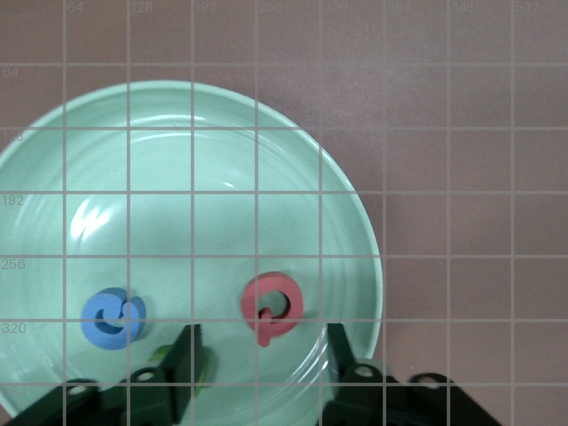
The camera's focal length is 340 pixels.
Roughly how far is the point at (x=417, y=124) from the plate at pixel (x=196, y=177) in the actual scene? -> 11.6 cm.
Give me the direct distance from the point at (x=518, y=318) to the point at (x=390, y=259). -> 8.1 cm.
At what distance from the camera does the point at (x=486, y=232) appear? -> 18.3 cm.
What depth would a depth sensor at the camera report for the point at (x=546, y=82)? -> 17.3 cm.
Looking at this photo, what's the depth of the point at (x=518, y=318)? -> 18.9 cm.
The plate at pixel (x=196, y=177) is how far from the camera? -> 17.5 cm.
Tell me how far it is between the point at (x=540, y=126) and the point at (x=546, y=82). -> 2.2 cm.
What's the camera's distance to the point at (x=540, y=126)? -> 17.6 cm.
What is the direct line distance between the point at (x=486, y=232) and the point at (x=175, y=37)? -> 19.0 cm.
